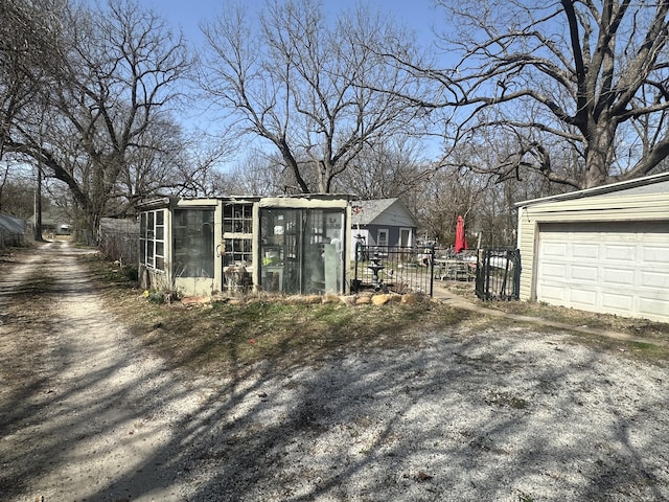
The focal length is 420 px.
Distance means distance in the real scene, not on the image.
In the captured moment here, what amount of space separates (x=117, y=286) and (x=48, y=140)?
472cm

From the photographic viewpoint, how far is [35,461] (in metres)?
3.30

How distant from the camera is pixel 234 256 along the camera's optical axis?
32.2 feet

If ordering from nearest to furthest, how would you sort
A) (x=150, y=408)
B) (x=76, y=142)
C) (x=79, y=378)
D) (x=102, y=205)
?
(x=150, y=408) < (x=79, y=378) < (x=76, y=142) < (x=102, y=205)

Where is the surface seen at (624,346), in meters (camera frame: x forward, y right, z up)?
(6.70, 4.60, -1.52)

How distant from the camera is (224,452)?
348 cm

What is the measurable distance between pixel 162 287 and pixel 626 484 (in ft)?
31.0

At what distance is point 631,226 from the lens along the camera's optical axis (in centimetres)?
848

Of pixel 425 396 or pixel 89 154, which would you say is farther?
pixel 89 154

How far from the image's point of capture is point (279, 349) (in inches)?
251

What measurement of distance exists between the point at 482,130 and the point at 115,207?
2951 centimetres

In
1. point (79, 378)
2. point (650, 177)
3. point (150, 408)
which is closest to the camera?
point (150, 408)

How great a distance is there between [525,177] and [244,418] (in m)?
24.3

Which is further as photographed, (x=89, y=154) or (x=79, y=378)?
(x=89, y=154)

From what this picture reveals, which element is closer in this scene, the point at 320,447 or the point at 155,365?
the point at 320,447

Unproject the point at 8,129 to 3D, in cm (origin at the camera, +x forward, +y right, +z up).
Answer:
(1008, -777, 291)

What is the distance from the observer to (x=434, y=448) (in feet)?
11.5

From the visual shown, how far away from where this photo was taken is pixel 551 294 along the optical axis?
10109mm

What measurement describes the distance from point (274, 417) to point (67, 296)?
9.29 meters

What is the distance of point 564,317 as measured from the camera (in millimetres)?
8812

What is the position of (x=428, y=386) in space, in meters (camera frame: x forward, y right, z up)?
(4.87, 1.08, -1.56)

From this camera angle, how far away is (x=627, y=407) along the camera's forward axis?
14.4 ft

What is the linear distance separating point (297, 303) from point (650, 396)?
6.28 m
